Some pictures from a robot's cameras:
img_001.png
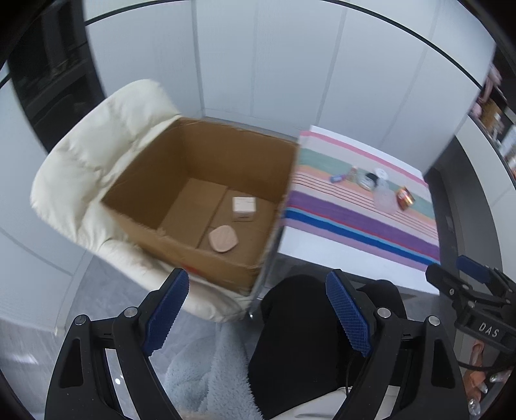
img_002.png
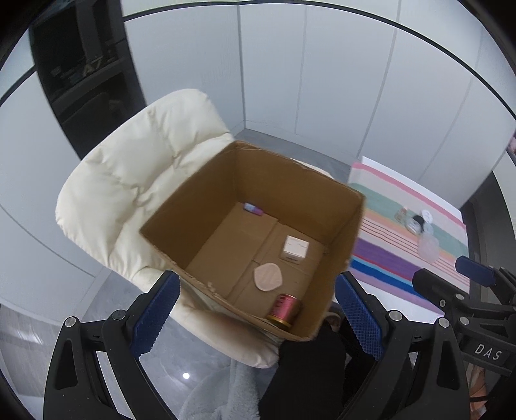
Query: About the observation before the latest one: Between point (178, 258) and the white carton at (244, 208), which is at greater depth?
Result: The white carton at (244, 208).
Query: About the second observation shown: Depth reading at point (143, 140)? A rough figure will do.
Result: 392 mm.
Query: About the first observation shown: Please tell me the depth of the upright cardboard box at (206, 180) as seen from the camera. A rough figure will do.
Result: 571 mm.
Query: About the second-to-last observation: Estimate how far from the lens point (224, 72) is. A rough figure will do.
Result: 1067 mm.
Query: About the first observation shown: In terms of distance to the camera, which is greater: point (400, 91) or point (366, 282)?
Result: Point (400, 91).
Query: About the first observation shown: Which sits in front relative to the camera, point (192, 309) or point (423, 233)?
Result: Point (192, 309).
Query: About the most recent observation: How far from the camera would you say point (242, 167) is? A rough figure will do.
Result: 449 mm.
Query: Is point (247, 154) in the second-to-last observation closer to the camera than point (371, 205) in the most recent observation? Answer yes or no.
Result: Yes.
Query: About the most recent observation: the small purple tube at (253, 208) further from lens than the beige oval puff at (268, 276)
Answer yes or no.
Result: Yes.
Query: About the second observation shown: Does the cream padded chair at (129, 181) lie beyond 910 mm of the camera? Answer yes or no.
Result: No.
